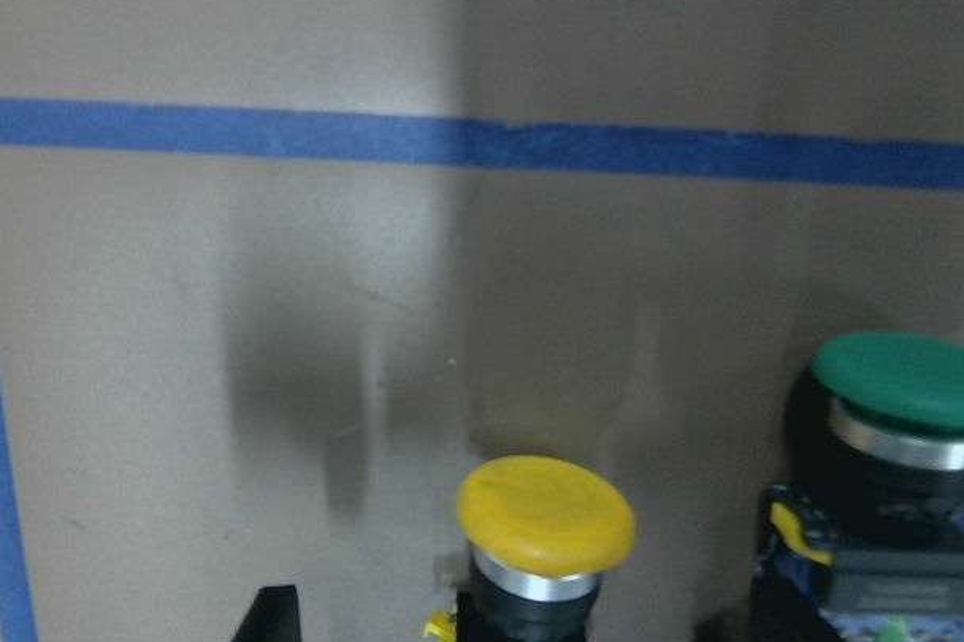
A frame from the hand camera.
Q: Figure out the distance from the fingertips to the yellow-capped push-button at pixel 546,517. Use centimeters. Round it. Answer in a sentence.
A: The yellow-capped push-button at pixel 546,517 sits 2 cm from the gripper's fingertips.
